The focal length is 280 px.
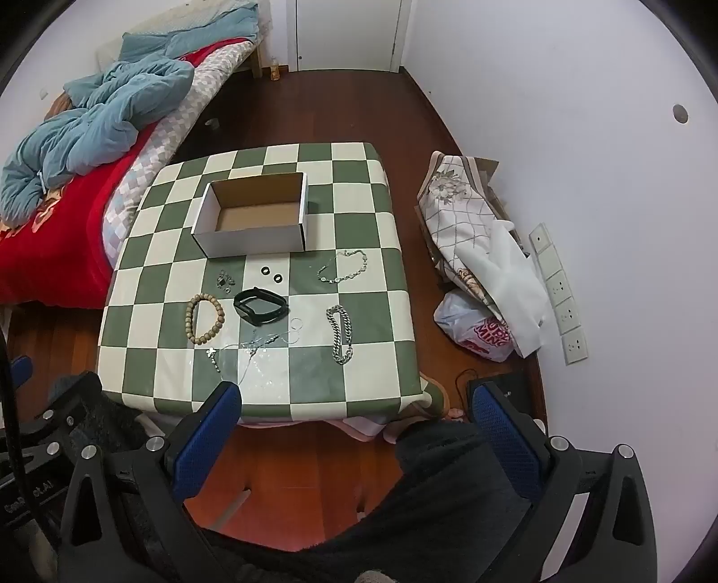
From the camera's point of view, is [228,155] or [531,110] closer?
[228,155]

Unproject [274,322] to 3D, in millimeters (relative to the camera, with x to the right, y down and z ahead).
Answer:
(-124, 26, 405)

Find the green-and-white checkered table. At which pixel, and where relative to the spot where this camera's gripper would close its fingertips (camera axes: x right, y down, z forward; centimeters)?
(359, 381), offset (0.2, 7.1, 25.1)

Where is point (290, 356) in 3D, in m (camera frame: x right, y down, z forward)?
(-0.095, 0.074, 0.386)

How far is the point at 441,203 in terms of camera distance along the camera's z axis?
2.673ft

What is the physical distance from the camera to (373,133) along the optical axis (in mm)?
1334

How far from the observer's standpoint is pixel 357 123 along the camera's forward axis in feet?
4.49

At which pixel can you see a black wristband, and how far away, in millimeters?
[261,306], 412 millimeters

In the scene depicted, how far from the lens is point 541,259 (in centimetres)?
75.2

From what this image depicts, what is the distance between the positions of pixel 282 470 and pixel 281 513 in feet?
0.49

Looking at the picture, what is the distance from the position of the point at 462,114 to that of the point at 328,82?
1182 millimetres

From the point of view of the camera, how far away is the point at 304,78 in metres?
1.65

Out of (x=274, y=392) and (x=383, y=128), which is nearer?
(x=274, y=392)

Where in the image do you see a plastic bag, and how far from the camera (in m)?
(480,332), 0.747 m

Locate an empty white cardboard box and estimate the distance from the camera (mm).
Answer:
[251, 242], 413 mm

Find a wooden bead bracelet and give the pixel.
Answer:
(204, 318)

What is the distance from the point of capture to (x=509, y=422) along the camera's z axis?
0.253 feet

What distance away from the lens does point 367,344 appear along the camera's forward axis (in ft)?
1.32

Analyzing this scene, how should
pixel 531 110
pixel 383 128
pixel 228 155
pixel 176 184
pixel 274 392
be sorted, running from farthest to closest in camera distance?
pixel 383 128, pixel 531 110, pixel 228 155, pixel 176 184, pixel 274 392

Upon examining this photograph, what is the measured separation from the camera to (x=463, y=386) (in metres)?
0.84

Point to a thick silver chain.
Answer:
(340, 334)

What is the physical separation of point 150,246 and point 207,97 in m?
0.85

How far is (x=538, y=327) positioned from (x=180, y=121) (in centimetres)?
132.2
